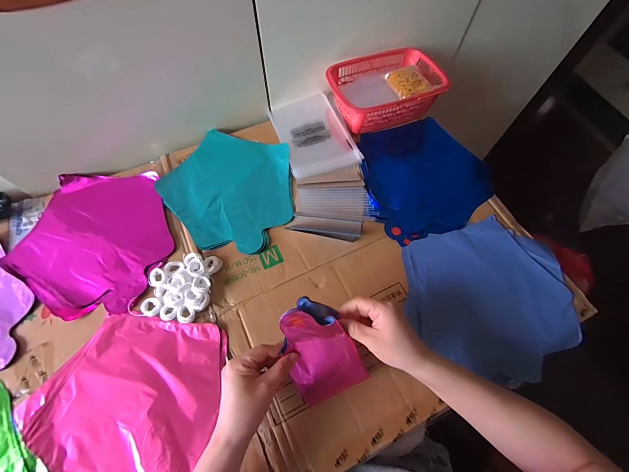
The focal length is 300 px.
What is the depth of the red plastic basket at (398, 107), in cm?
59.5
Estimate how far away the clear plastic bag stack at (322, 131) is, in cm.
57.6
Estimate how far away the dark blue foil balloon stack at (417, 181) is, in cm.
54.8
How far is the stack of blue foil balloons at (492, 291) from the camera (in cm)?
45.6
